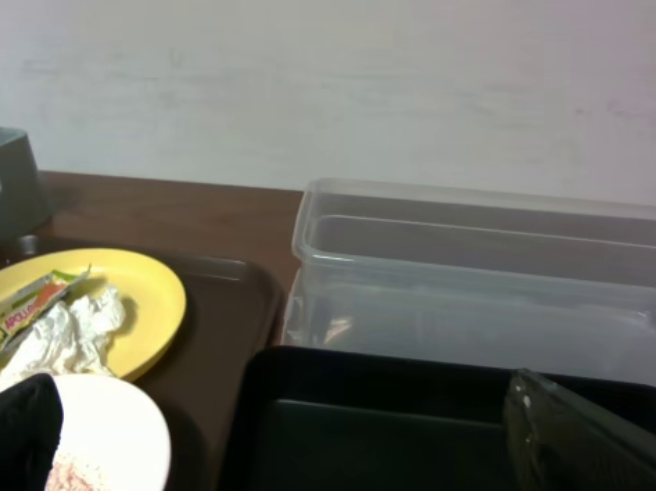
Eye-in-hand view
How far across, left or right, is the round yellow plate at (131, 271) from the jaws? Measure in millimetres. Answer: Left 131 mm
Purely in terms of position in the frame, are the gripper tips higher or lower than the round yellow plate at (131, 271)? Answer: Lower
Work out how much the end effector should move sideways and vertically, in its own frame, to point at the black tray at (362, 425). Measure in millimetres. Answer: Right 56 mm and down 150 mm
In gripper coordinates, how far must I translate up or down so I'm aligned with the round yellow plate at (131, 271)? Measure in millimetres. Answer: Down 118 mm
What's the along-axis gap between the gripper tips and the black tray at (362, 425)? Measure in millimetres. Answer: 142 mm
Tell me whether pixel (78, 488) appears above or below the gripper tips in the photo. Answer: Below
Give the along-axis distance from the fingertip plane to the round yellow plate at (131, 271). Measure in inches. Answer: 11.4 in
